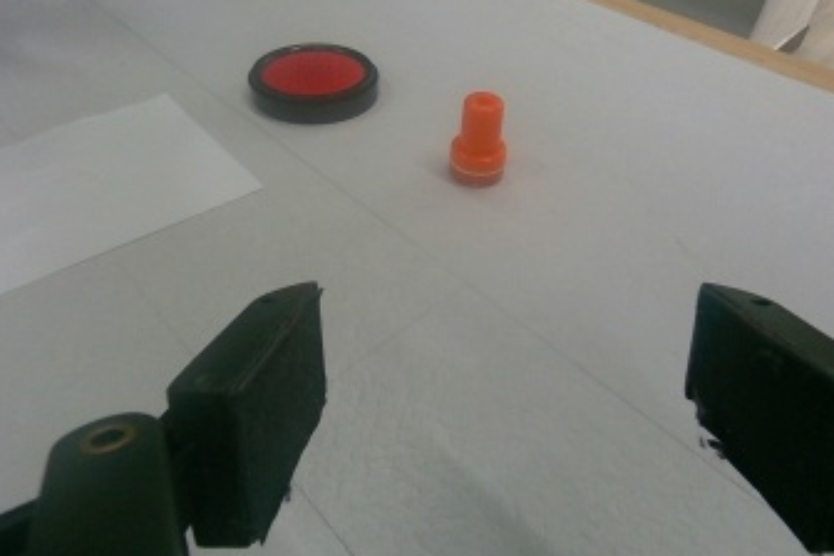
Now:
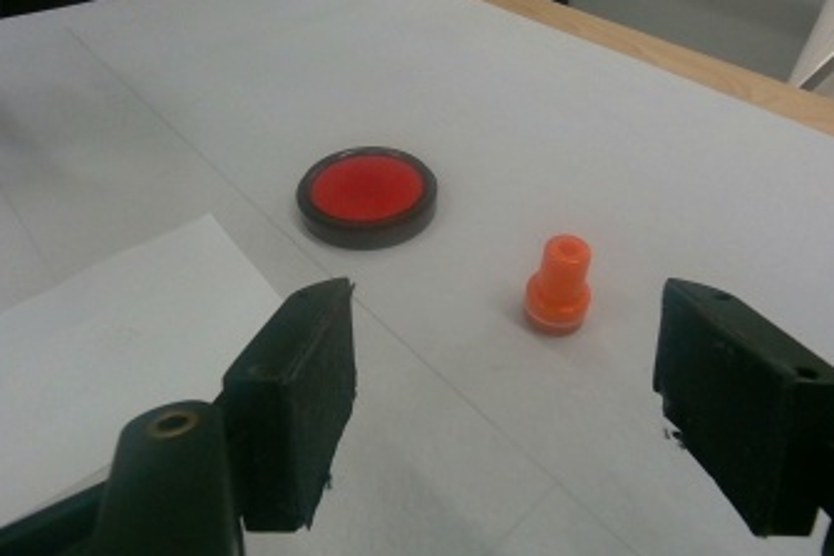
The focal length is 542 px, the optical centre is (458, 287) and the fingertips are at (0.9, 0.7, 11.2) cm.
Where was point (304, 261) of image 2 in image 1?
[254, 131]
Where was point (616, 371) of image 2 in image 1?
[527, 212]
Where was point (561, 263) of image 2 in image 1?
[478, 113]
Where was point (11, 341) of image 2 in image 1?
out of view
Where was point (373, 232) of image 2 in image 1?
[317, 105]
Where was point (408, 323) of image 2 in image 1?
[346, 176]
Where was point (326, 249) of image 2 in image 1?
[275, 123]
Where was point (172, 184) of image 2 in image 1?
[130, 71]
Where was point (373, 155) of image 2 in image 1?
[320, 50]
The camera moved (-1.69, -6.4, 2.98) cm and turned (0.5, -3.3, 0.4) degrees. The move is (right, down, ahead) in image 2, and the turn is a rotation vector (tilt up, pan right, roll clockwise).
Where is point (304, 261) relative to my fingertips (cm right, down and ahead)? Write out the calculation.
Same point in image 1: (254, 131)
Lens distortion: small
With the camera's turn undone = (254, 131) rotated by (-0.5, 3.3, -0.4) degrees = (288, 140)
Parallax in y = 140 − 261 = -121 px
Pixels from centre = 140 − 287 = -147 px
Depth = (focal length × move down − pixels from centre × move ahead) / parallax = (542 × (-6.4) − (-147) × 2.98) / (-121) = (-3468.8 − (-438.06)) / (-121) = -3030.74 / (-121) = 25.0 cm
Right of the camera = (x − centre x) × depth / focal length = (304 − 458) × 25.0 / 542 = -7.1 cm
Down from the camera = (y − centre y) × depth / focal length = (261 − 287) × 25.0 / 542 = -1.2 cm
From the fingertips = (right, down, depth) − fingertips = (-7.1, -1.2, 25.0) − (0.9, 0.7, 11.2) = (-8.0, -1.9, 13.8) cm
Between the fingers? no
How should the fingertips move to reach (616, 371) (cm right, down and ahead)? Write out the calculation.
Same point in image 1: (527, 212)
Lens distortion: small
With the camera's turn undone = (527, 212) rotated by (-0.5, 3.3, -0.4) degrees = (558, 216)
Parallax in y = 216 − 371 = -155 px
Pixels from centre = 216 − 287 = -71 px
Depth = (focal length × move down − pixels from centre × move ahead) / parallax = (542 × (-6.4) − (-71) × 2.98) / (-155) = (-3468.8 − (-211.58)) / (-155) = -3257.22 / (-155) = 21.0 cm
Right of the camera = (x − centre x) × depth / focal length = (616 − 458) × 21.0 / 542 = 6.1 cm
Down from the camera = (y − centre y) × depth / focal length = (371 − 287) × 21.0 / 542 = 3.3 cm
From the fingertips = (right, down, depth) − fingertips = (6.1, 3.3, 21.0) − (0.9, 0.7, 11.2) = (5.2, 2.6, 9.8) cm
Between the fingers? no
